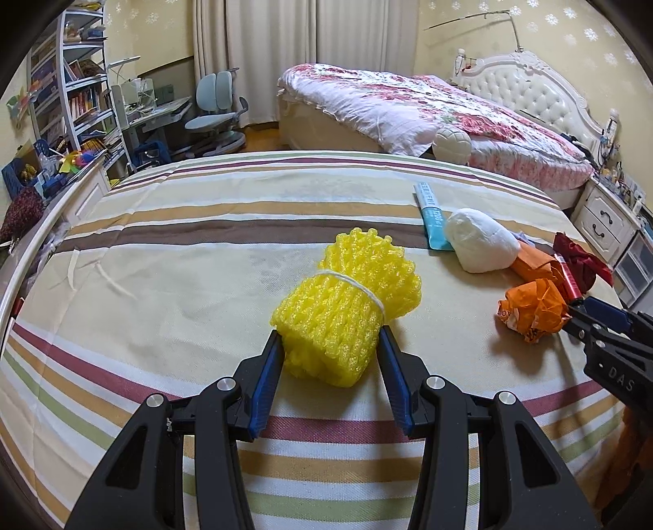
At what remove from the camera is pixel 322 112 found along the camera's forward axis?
891 mm

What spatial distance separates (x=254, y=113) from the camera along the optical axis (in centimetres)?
218.2

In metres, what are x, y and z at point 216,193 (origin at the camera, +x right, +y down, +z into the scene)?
(-0.122, -0.088, 0.241)

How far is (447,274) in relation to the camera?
166 millimetres

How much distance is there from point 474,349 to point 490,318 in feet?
0.097

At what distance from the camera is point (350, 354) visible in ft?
0.310

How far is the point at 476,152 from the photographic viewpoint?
1.678 feet

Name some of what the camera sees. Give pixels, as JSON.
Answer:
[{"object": "yellow foam net", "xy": [347, 310]}]

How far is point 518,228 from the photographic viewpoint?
8.31 inches

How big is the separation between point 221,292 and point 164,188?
219mm

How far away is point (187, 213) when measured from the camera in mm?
216

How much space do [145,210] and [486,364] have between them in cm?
34.6

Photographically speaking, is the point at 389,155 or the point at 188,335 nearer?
the point at 188,335

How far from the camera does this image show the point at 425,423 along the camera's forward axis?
6.1 cm

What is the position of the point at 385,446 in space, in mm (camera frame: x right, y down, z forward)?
(26, 80, 94)

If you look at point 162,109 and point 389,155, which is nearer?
point 389,155

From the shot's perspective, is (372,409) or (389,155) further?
(389,155)

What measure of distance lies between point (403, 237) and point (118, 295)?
9.28 inches
